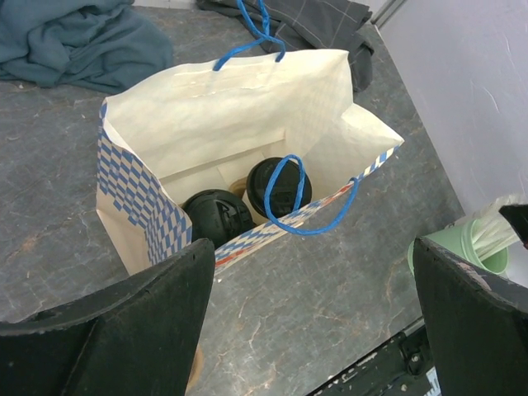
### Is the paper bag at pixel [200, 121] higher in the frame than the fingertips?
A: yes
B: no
A: yes

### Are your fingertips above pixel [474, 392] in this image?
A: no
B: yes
B: yes

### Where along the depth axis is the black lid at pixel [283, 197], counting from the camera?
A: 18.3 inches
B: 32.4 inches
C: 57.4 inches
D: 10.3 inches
A: 18.3 inches

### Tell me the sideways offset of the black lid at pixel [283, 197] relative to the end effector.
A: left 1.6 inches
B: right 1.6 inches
A: left 1.6 inches

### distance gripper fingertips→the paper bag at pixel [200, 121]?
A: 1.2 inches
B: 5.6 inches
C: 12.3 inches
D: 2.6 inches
C: 12.3 inches

